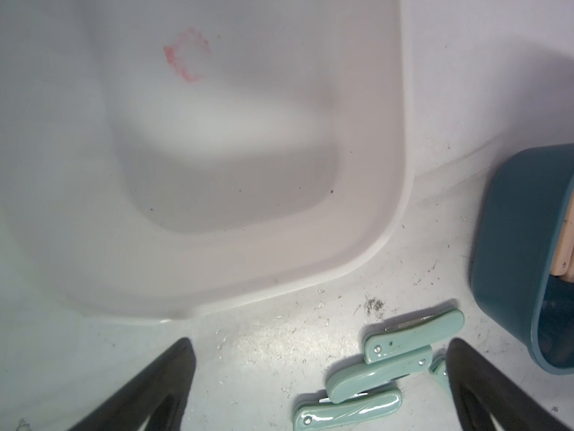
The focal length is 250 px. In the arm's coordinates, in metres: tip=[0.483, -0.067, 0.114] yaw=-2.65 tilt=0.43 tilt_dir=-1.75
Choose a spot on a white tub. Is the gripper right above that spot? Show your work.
White tub: at (191, 166)
Where the gripper would land: (289, 267)
Error right in the picture ≈ -0.059 m
Error up in the picture ≈ 0.067 m
Picture right, in the arm's axes = (cos(yaw), sin(yaw)) = (cos(-2.65), sin(-2.65)) = (-0.882, -0.472)
Picture up, in the arm's axes = (-sin(yaw), cos(yaw)) = (0.472, -0.882)
Move = error right × picture right + error up × picture up = -0.059 × (-0.882, -0.472) + 0.067 × (0.472, -0.882) = (0.084, -0.031) m
New position = tip + move = (0.483, -0.067) + (0.084, -0.031) = (0.567, -0.098) m
Distance to move = √(0.084² + (-0.031)²) = 0.090 m
Lined up (within 0.02 m)? 0.090 ≥ 0.02, so no
